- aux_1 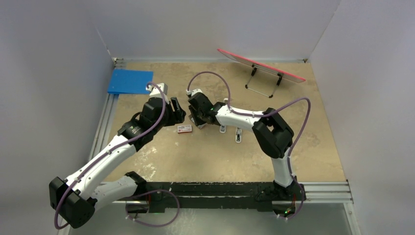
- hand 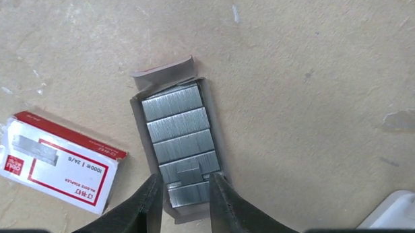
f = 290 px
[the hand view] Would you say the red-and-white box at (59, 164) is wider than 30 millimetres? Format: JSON {"result": true}
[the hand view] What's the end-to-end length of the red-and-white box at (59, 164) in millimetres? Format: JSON {"result_mm": 68}
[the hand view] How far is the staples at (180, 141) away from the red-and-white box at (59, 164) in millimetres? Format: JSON {"result_mm": 71}
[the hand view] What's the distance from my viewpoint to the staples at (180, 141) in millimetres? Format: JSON {"result_mm": 169}
